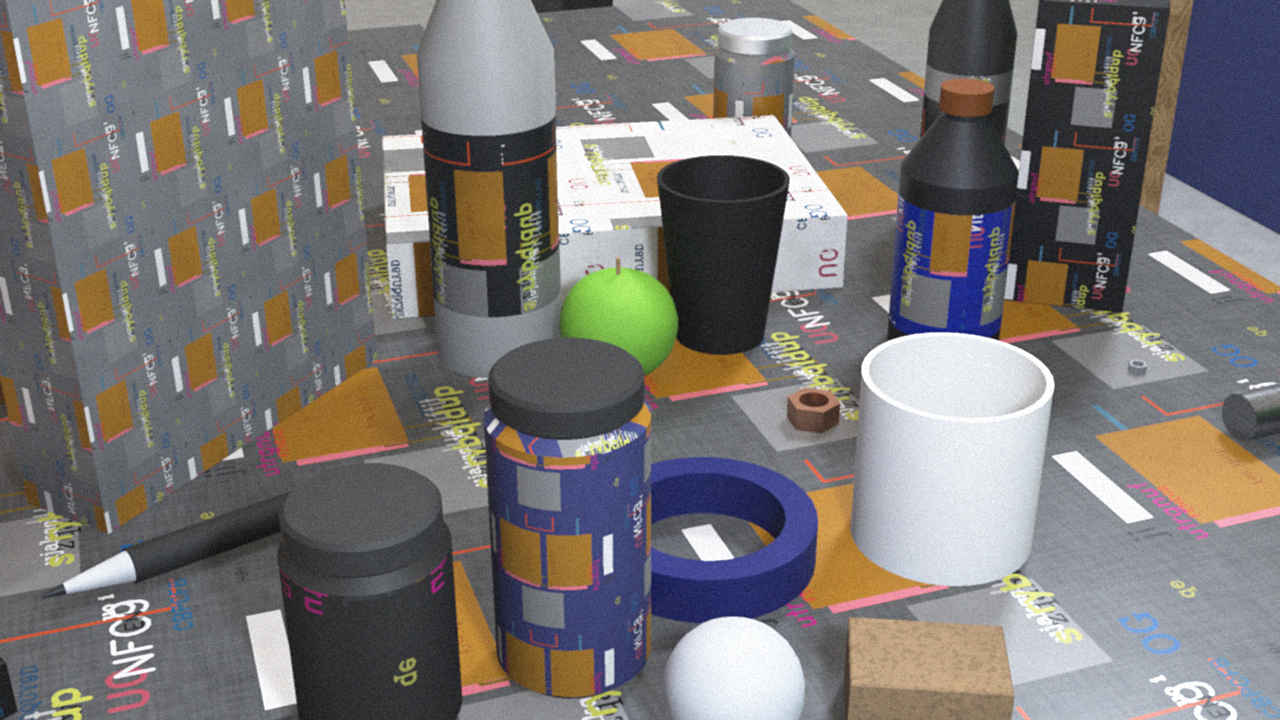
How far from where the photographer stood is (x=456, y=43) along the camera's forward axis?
82.8 cm

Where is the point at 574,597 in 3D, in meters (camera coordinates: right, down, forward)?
(-0.026, 0.096, 0.625)

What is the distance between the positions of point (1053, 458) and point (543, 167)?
322 millimetres

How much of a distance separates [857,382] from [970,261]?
95 mm

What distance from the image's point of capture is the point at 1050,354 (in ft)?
3.079

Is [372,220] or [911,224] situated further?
[372,220]

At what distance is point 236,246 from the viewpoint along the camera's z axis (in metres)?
0.801

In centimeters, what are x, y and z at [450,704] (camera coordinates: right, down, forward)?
(-7.7, 14.0, 62.9)

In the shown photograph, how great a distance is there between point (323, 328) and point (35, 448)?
176mm

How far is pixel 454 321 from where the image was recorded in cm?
90.4

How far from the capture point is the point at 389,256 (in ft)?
3.159

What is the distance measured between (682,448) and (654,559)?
0.142 metres

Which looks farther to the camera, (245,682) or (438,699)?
(245,682)

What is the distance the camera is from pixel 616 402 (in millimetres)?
596

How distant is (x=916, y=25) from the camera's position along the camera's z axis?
4.515 meters

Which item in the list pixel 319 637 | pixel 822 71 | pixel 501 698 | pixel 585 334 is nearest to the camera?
pixel 319 637

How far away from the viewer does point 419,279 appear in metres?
0.973
